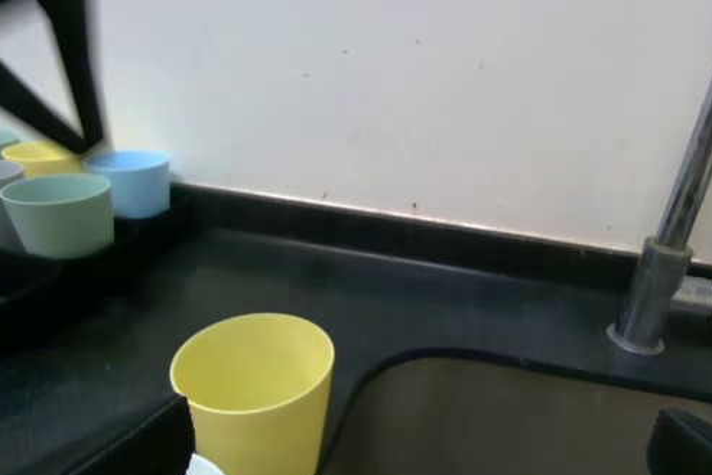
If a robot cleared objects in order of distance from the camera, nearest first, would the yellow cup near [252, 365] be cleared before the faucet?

yes

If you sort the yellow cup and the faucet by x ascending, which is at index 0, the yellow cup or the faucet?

the yellow cup

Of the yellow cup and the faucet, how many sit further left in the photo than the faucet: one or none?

one

